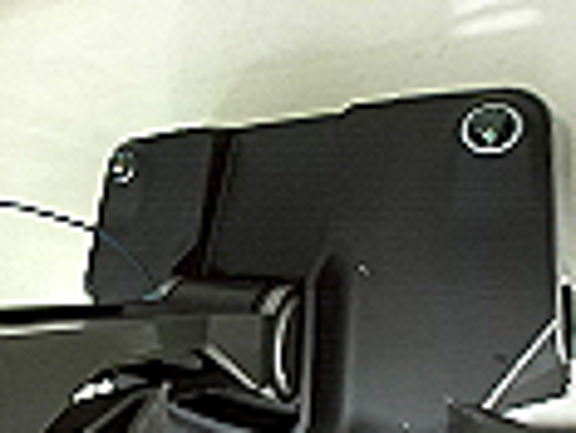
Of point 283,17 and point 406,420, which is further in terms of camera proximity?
point 283,17

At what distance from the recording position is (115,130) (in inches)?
44.66

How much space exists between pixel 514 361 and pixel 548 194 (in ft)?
0.539

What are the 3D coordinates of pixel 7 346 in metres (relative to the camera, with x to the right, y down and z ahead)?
(-0.152, 0.071, 0.224)

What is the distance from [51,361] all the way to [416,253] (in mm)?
374

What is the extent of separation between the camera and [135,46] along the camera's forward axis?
1.141 meters

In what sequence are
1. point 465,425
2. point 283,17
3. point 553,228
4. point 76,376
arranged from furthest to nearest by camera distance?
point 283,17
point 553,228
point 76,376
point 465,425

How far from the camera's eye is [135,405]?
166 mm

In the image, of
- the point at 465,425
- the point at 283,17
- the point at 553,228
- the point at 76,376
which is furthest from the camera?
the point at 283,17

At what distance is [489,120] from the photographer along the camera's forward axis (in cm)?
48.8

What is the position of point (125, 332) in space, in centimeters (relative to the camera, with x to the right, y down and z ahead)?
(-11.8, 8.4, 31.1)

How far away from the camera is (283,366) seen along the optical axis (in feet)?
1.500

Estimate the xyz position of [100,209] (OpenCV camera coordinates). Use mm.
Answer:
(-325, -13, 740)

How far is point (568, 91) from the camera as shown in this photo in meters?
0.719

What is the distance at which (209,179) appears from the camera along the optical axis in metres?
0.656

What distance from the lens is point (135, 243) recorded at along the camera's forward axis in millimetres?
683

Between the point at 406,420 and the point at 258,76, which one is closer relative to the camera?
the point at 406,420

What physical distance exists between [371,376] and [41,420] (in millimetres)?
335

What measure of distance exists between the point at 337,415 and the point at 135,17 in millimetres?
1112

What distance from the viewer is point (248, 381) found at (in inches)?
16.63

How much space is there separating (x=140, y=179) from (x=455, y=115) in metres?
0.472

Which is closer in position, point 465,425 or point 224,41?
point 465,425

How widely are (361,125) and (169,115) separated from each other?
2.118ft
